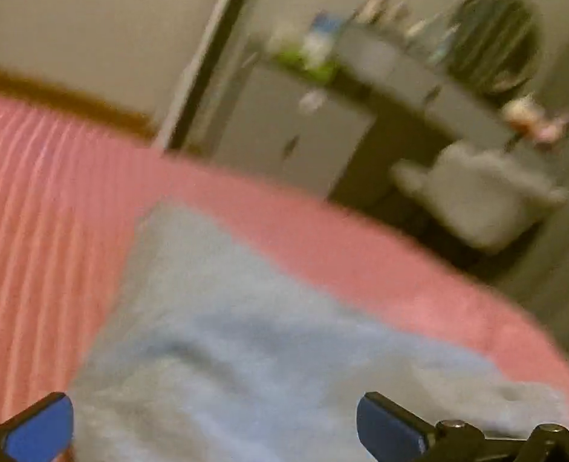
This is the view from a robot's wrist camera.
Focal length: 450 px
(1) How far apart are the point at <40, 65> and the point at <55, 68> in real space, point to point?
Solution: About 0.07 meters
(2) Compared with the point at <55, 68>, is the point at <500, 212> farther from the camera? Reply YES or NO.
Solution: NO
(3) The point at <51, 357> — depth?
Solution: About 0.21 meters
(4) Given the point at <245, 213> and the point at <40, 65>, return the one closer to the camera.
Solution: The point at <245, 213>
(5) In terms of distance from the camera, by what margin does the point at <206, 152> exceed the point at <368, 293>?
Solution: About 0.94 meters
